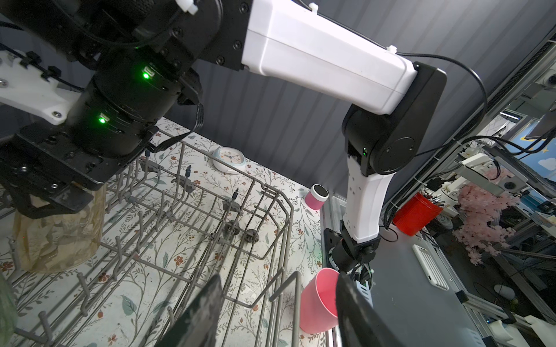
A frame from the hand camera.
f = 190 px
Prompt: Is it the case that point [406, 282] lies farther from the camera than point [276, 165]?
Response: No

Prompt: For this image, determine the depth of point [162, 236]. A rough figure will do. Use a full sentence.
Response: The distance between the lens and point [162, 236] is 15 inches.

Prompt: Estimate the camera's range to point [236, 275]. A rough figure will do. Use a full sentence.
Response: Point [236, 275] sits 15 inches from the camera.

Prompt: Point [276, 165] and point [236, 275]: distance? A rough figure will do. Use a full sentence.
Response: The Euclidean distance from point [276, 165] to point [236, 275] measures 17 inches.

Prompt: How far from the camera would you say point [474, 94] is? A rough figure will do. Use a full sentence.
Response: The z-distance from the camera to point [474, 94] is 22 inches.

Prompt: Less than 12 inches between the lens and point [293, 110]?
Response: No

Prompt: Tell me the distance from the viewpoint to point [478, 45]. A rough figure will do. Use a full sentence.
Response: The camera is separated from point [478, 45] by 20 inches.

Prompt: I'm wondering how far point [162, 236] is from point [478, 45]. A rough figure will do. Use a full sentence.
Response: The 3D distance between point [478, 45] and point [162, 236] comes to 34 inches.

